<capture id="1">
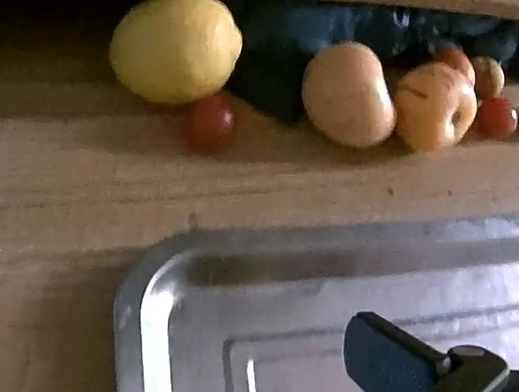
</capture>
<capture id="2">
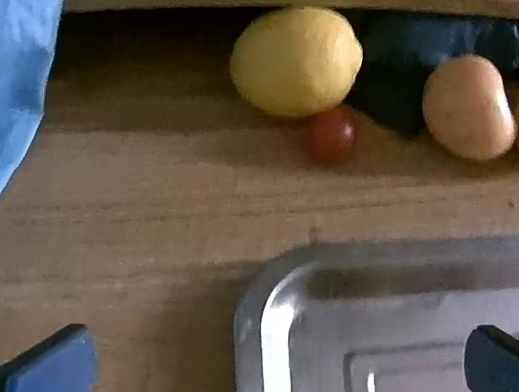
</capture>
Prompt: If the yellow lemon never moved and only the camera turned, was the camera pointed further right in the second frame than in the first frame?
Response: no

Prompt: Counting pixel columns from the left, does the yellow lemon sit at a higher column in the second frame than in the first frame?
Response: yes

